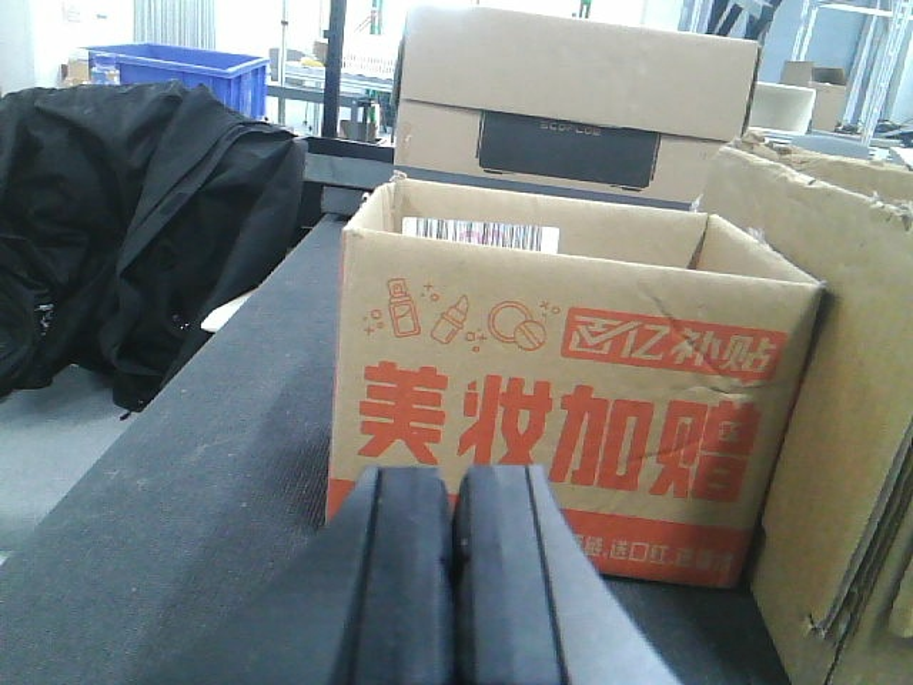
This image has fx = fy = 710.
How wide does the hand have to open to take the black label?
2.8in.

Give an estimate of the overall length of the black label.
9.1in.

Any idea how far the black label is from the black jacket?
25.6in.

